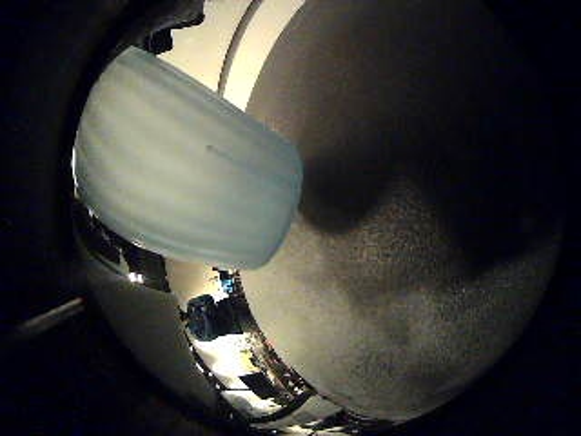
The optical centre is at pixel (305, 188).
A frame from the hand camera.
How far does the point at (296, 97) sit from the point at (260, 91)?
1) 11.0in
2) 50.9in
3) 23.7in
1
How far does the point at (280, 84) sit from the point at (284, 302)?
1) 7.0in
2) 11.9in
2
How far does the point at (311, 235) sit from the point at (289, 77)?
1) 7.6in
2) 15.5in
3) 10.9in
4) 5.4in
1
From this vantage point, how far off is the point at (414, 273)?
1) 0.9in
2) 2.6in
3) 1.6in
4) 0.6in
3
depth from camera for the point at (280, 84)
1) 27.4in
2) 54.1in
3) 7.0in
4) 13.9in
3
